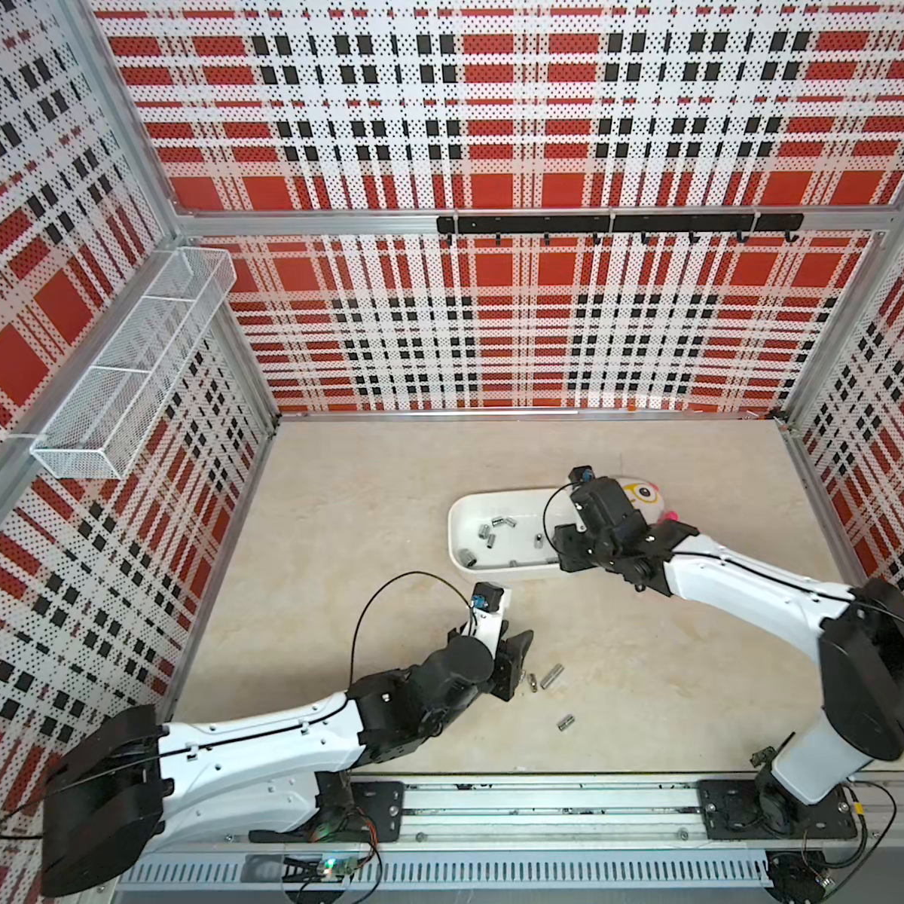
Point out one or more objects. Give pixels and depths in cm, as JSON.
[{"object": "aluminium base rail", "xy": [887, 841], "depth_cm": 69.3}, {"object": "white wire mesh basket", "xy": [98, 432], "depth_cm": 69.5}]
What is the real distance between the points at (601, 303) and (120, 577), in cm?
93.1
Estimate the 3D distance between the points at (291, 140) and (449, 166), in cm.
23.7
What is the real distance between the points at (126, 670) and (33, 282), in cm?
54.0
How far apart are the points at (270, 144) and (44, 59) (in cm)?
26.2
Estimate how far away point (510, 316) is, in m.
1.10
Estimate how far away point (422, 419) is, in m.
1.30
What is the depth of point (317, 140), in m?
0.83
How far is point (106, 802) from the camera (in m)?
0.42
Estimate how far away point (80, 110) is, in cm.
73.7
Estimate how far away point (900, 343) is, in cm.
94.1
